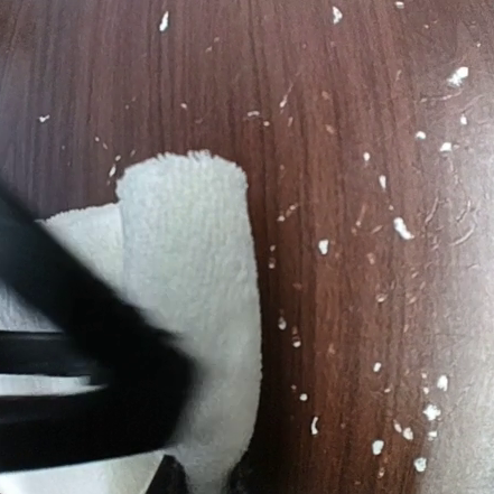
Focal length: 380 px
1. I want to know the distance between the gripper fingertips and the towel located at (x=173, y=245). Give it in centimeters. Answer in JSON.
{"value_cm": 6.0}
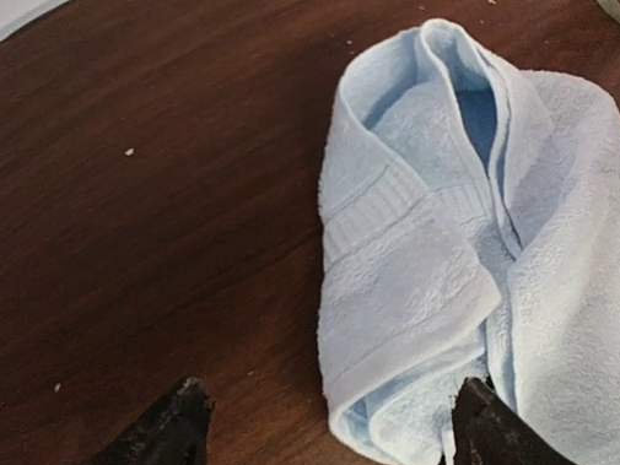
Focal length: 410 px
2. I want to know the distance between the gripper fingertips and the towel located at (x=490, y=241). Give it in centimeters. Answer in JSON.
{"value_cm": 13.1}
